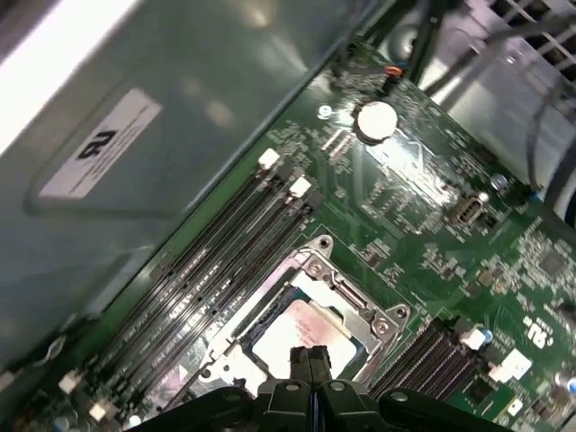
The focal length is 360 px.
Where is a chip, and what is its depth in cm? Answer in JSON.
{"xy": [553, 261], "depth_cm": 19.3}
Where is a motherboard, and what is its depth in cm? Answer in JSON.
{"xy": [369, 234], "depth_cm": 19.2}
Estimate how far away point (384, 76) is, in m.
0.191
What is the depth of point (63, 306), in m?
0.146
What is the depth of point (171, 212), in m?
0.168
